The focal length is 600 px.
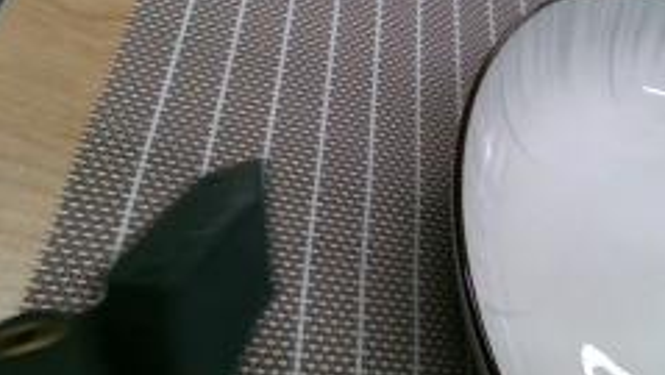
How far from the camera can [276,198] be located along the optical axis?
14.4cm

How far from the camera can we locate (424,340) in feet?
0.445

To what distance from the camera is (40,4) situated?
15.3 centimetres

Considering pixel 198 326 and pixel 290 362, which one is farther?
pixel 290 362

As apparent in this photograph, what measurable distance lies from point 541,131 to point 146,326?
0.410ft

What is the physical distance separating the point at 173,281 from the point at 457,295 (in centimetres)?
8.9

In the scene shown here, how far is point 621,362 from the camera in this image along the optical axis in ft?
0.467

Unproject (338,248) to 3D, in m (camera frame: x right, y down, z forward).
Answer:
(0.002, 0.014, 0.141)

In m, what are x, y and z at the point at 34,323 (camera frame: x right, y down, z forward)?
(-0.031, 0.014, 0.069)

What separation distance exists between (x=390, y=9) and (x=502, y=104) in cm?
5.3

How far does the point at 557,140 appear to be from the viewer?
0.164m

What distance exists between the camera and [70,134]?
0.458 ft

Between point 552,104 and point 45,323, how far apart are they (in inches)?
5.44

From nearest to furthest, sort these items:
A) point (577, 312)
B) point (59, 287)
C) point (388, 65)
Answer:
point (59, 287) < point (577, 312) < point (388, 65)

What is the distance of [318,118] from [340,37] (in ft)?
0.097

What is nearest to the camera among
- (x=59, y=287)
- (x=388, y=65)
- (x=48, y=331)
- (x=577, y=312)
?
(x=48, y=331)

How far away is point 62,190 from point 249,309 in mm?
63

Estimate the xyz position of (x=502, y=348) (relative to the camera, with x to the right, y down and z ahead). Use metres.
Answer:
(0.038, 0.036, 0.131)

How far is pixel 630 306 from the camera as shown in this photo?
0.493ft

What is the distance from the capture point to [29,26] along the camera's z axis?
150 millimetres

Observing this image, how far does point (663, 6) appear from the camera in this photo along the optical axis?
0.171 metres

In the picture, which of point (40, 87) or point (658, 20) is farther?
point (658, 20)

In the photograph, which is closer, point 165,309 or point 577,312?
point 165,309
